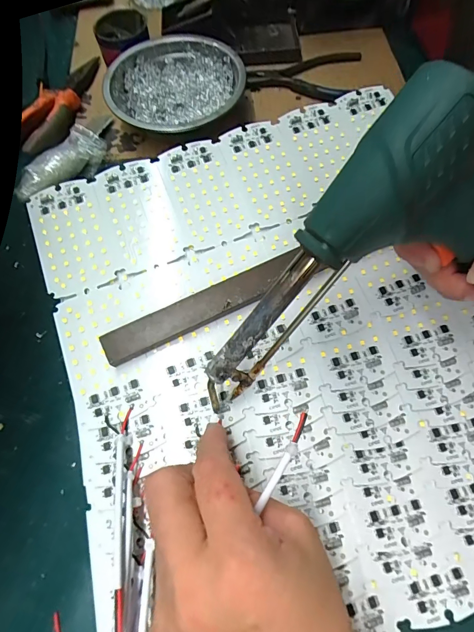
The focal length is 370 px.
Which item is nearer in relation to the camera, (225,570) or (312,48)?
(225,570)

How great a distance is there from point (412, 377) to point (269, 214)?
148mm

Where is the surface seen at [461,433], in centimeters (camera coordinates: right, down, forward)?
(14.0, 7.3, 22.9)

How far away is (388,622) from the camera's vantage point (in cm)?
19.9

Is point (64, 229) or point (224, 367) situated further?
point (64, 229)

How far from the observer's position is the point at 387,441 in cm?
22.7

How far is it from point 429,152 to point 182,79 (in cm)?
32.1

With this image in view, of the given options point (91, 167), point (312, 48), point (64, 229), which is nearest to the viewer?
point (64, 229)

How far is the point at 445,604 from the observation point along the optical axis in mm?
201

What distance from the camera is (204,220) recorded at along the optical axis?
0.879 feet

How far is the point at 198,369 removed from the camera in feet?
0.77

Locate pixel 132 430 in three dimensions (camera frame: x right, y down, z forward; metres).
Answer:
(-0.064, 0.070, 0.224)

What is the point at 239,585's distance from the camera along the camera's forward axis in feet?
0.45

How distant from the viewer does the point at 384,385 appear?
233 millimetres

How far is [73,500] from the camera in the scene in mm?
231

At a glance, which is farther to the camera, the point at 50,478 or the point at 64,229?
the point at 64,229

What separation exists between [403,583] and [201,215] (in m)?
0.26

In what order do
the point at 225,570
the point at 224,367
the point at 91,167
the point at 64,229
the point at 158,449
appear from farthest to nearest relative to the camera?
the point at 91,167 → the point at 64,229 → the point at 158,449 → the point at 224,367 → the point at 225,570

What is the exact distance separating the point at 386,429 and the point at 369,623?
102mm

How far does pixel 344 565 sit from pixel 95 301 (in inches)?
8.70

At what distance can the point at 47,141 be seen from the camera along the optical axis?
1.093 ft

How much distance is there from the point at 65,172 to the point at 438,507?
0.38m

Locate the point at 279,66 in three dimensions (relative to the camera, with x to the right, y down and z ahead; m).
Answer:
(0.045, -0.263, 0.387)
